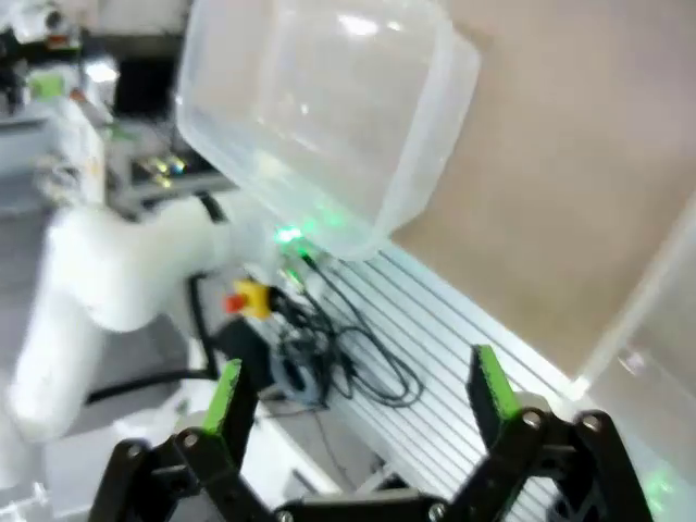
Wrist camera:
farther item, the spot at pixel (x=387, y=57) vs the spot at pixel (x=571, y=238): the spot at pixel (x=387, y=57)
the spot at pixel (x=444, y=333) depth value: 55.5 centimetres
the spot at pixel (x=472, y=496) depth value: 7.1 centimetres
the spot at pixel (x=452, y=223) z-depth: 34.6 centimetres
depth reading for the spot at pixel (x=555, y=236): 28.5 centimetres
